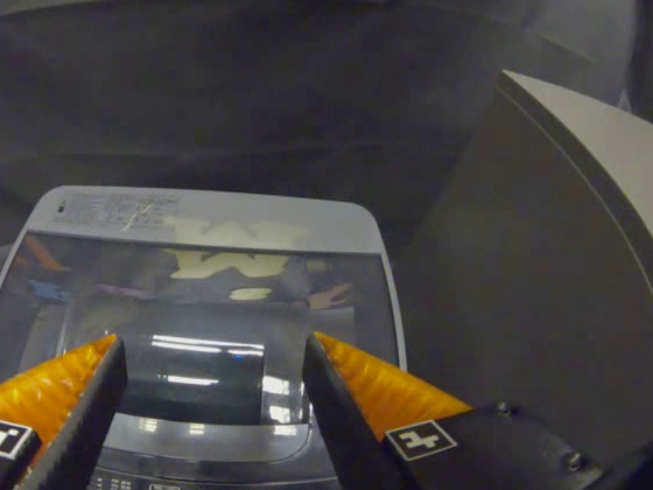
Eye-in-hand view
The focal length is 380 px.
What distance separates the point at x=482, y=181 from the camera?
30.7 cm
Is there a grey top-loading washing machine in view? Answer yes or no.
Yes
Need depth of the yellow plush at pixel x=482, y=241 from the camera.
The camera can't see the yellow plush from here.
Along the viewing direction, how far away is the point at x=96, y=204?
29.9 cm
